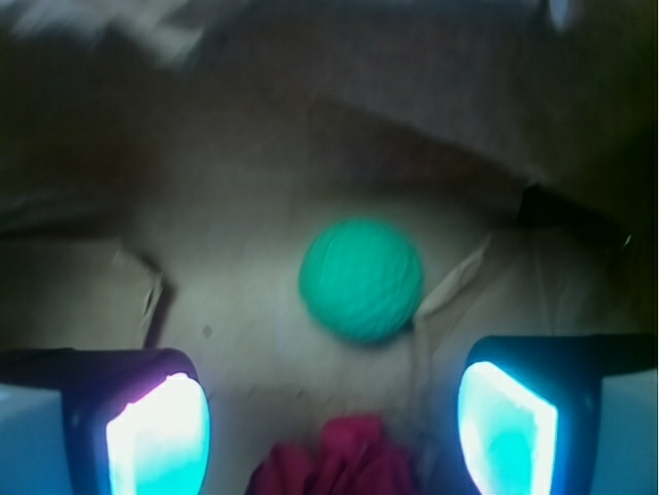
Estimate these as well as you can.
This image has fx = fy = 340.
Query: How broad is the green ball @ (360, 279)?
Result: 3.8 centimetres
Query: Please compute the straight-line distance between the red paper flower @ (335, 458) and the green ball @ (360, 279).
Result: 5.3 centimetres
